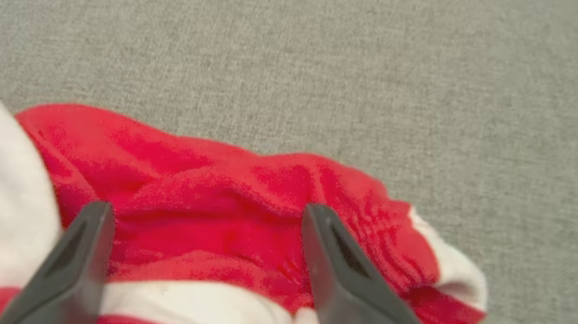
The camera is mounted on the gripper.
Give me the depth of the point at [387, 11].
It's about 7.0 in away.
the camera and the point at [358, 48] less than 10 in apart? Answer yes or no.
yes
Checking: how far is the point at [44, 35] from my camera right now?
Somewhere near 6.4 in.
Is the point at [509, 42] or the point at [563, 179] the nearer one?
The point at [563, 179], it seems.
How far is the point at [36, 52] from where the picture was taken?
6.2 in.
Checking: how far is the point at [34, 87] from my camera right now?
It's 5.8 in away.
